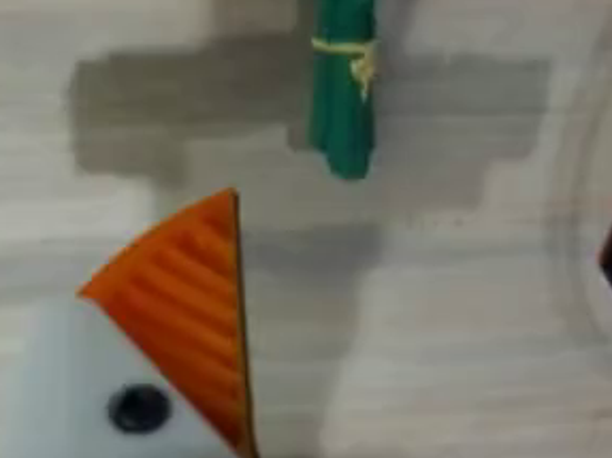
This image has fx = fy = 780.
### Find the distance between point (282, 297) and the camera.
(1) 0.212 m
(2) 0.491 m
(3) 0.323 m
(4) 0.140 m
(3)

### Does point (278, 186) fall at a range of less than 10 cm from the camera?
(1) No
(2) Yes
(1)

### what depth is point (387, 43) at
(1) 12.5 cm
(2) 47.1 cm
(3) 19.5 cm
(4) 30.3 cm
(4)

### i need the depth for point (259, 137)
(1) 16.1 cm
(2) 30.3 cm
(2)

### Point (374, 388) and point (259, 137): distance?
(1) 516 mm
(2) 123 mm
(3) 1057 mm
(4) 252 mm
(2)

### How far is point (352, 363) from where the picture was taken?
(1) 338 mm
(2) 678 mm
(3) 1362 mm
(1)

